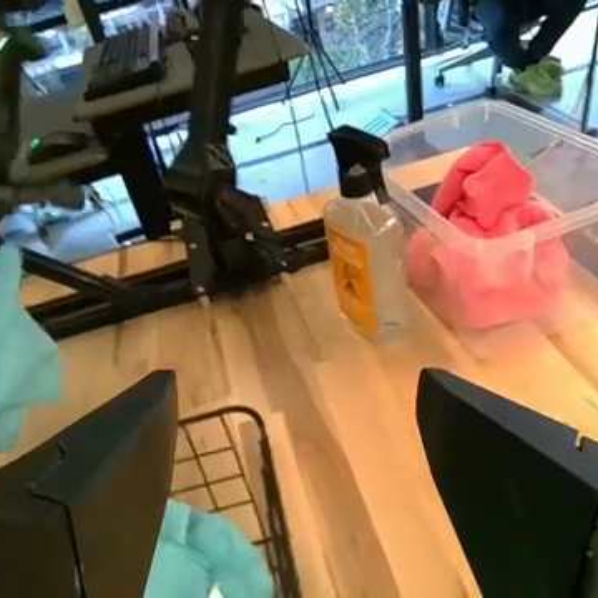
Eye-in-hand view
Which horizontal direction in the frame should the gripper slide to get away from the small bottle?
Left.
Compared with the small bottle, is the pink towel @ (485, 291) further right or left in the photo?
Right.
